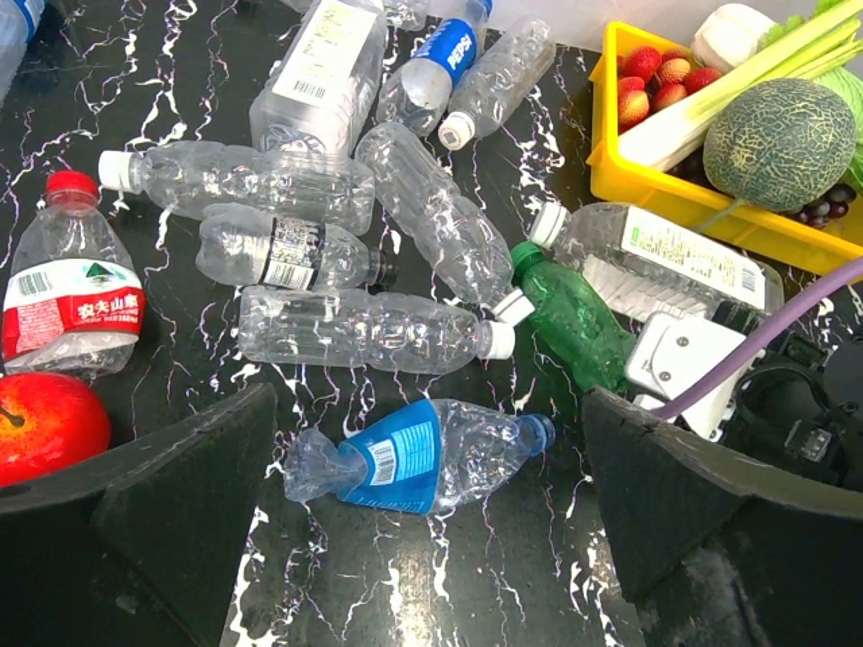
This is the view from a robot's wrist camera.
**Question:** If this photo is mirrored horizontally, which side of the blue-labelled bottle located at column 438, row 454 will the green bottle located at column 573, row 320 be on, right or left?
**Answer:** left

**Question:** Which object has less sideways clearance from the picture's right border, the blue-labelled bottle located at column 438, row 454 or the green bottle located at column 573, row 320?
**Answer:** the green bottle

